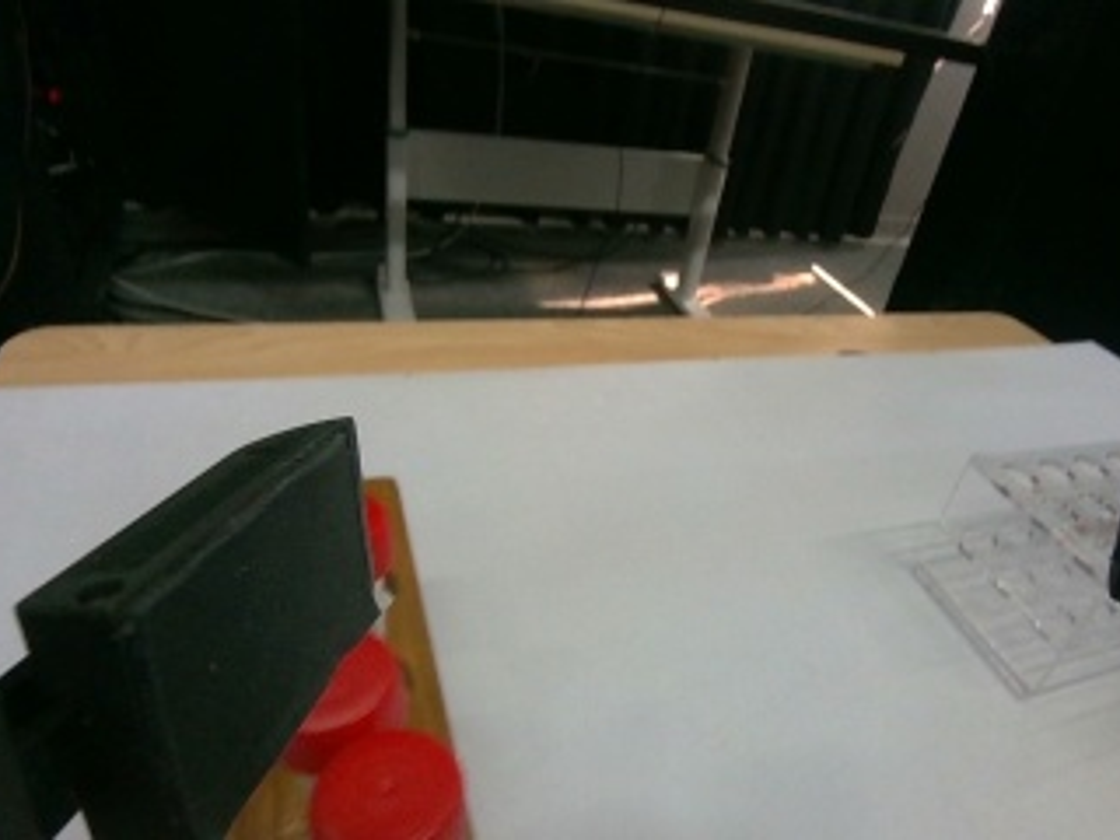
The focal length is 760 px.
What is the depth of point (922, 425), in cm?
50.1
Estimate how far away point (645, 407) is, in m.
0.45
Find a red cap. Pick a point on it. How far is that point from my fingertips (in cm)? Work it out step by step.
Where the fingertips would meet: pixel (733, 472), depth ~ 11.4 cm
Red cap: pixel (386, 792), depth ~ 15.3 cm
Ahead = object depth - fingertip depth = 15.3 - 11.4 = 3.9 cm
Right of the fingertips ~ -6.6 cm
Down from the fingertips ~ 6.7 cm
Total distance = sqrt(ahead**2 + right**2 + down**2) = sqrt(3.9**2 + (-6.6)**2 + 6.7**2) = 10.2 cm
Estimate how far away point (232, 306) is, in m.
1.62
